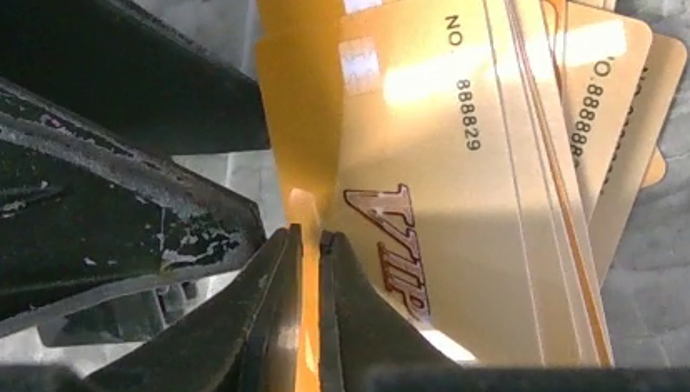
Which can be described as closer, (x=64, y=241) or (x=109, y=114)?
(x=64, y=241)

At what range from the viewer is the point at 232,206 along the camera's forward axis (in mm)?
131

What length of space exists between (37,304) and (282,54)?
0.223ft

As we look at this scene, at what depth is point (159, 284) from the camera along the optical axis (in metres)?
0.136

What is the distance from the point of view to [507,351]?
0.452ft

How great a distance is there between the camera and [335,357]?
0.273 ft

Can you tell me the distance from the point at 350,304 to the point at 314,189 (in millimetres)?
55

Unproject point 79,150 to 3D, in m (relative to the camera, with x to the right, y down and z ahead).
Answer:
(-0.044, -0.008, 0.118)

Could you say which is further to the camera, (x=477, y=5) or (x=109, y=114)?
(x=109, y=114)

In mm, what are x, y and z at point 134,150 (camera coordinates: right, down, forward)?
(-36, -8, 123)

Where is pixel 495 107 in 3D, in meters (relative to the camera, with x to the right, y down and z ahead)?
(0.027, -0.016, 0.128)

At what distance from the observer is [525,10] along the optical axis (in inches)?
4.89

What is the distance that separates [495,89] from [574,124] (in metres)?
0.015

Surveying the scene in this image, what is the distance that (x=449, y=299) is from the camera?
142mm

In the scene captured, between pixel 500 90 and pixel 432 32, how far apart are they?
0.017 meters

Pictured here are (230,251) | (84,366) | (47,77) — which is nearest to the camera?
(230,251)

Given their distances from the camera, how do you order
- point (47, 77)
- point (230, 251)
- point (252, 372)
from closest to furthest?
point (252, 372)
point (230, 251)
point (47, 77)

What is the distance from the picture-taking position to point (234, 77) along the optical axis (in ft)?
0.540

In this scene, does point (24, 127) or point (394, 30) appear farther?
point (394, 30)

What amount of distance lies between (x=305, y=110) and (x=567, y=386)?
0.396 feet

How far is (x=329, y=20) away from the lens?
0.142m

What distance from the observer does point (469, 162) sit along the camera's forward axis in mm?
133

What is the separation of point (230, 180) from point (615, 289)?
0.319ft
